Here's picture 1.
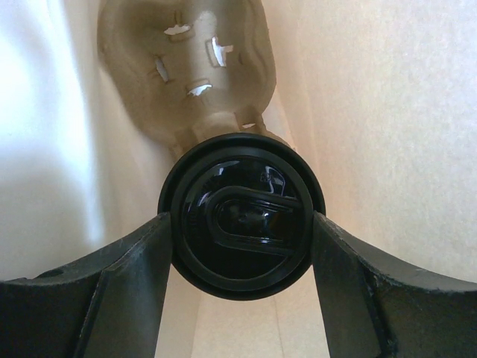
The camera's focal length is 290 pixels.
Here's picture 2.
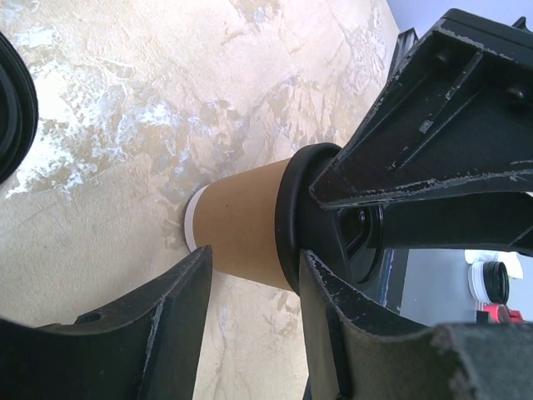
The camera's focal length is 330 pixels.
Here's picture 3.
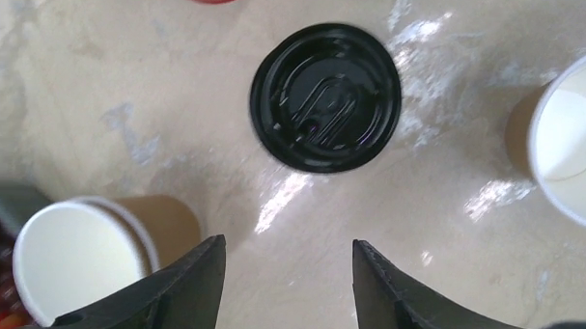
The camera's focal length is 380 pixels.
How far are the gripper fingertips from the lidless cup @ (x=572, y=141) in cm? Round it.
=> 22
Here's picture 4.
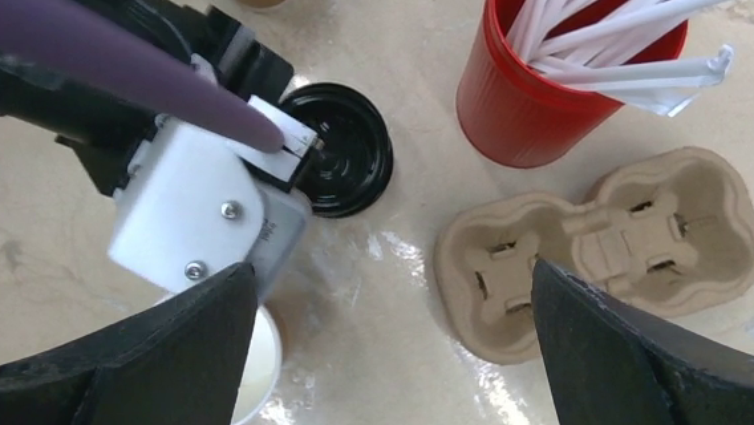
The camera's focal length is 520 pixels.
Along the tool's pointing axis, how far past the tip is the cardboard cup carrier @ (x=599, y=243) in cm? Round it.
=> 12
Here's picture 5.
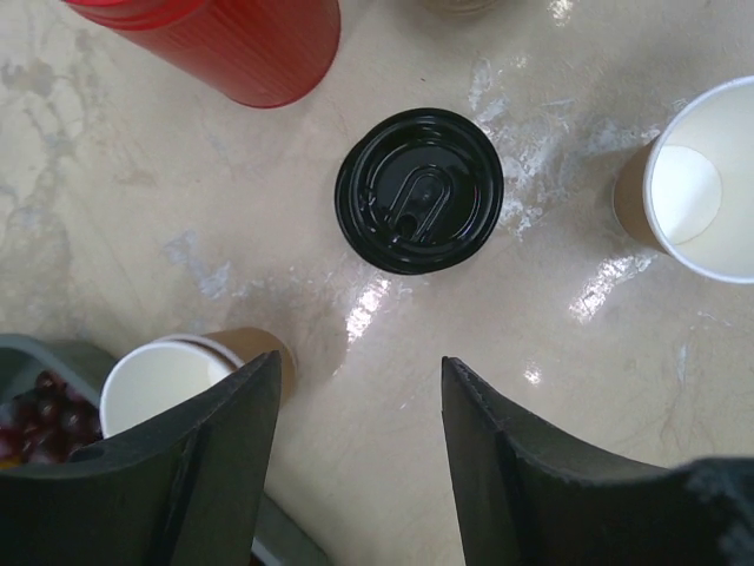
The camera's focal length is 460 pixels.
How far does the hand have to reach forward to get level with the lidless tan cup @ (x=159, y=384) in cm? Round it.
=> 5
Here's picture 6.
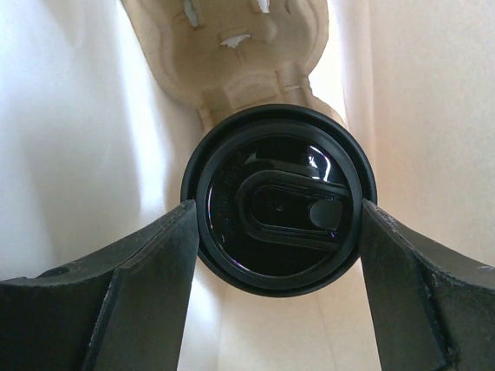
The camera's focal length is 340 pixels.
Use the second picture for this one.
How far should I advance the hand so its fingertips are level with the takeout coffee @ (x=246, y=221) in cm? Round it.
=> 2
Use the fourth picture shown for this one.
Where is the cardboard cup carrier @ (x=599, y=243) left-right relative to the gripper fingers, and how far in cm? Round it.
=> 13 right
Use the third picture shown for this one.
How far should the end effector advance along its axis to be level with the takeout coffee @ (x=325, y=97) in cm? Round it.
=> 12
